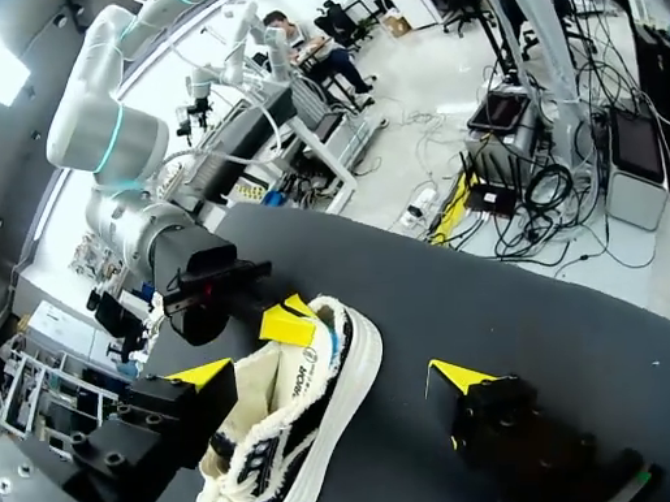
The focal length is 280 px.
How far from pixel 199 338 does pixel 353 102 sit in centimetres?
249.5

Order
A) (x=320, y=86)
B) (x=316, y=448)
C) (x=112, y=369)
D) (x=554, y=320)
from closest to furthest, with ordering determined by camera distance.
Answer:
(x=554, y=320) < (x=316, y=448) < (x=320, y=86) < (x=112, y=369)

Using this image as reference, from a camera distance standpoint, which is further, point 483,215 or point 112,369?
point 112,369

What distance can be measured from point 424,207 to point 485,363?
3.911 ft

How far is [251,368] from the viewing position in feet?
0.685

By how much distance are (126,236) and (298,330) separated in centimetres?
21.9

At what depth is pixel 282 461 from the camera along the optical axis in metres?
0.153

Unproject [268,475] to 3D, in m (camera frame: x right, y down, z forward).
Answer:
(-0.048, 0.160, 0.145)

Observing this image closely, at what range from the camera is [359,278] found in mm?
274

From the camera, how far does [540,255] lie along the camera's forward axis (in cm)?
72.4

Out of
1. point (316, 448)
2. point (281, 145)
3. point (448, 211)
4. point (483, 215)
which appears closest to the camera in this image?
point (316, 448)

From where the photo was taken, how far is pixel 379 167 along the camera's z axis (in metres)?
1.694

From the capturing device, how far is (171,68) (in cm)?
294.1

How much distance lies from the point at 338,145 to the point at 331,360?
1.687 m

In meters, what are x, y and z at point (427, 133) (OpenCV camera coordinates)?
(0.586, -0.760, 1.579)

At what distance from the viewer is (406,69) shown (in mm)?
2262

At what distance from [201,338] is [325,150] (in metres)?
1.459

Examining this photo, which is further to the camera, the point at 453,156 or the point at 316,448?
the point at 453,156

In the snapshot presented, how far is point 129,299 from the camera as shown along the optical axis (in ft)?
9.653

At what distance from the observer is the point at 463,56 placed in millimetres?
1804

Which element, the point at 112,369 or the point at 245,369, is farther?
the point at 112,369

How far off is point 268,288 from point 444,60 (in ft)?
8.706

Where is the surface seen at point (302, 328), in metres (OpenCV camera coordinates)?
(-0.025, 0.059, 0.202)
